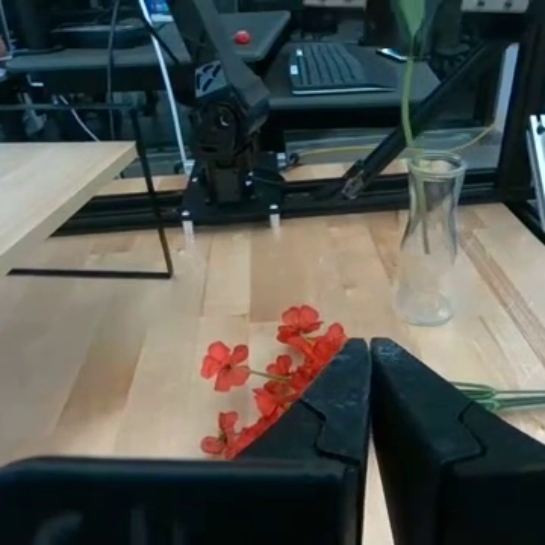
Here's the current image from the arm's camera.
After swapping the vase with the bloom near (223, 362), is the bloom on the right or left side of the vase, as seen by the camera? right
If someone said the bloom is to the right of the vase in this photo, would they be right? no
